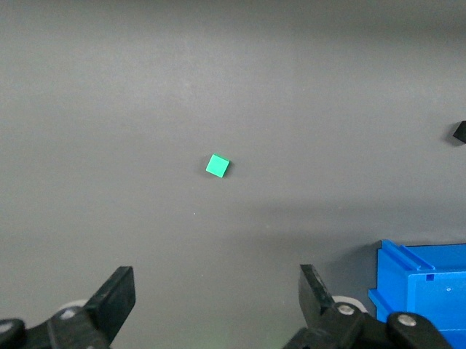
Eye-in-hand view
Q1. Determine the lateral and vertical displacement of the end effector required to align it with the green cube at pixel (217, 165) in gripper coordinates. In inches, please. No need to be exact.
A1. 1 to the left / 2 up

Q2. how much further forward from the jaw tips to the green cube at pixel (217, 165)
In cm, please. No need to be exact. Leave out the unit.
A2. 41

